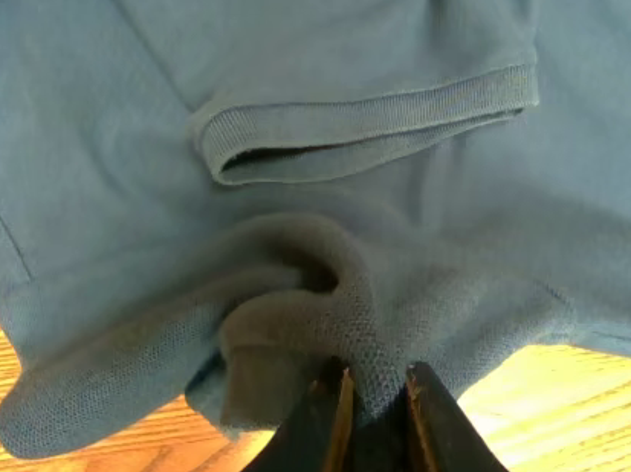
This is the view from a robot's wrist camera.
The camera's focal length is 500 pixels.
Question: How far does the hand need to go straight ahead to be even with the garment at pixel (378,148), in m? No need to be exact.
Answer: 0.15 m ahead.

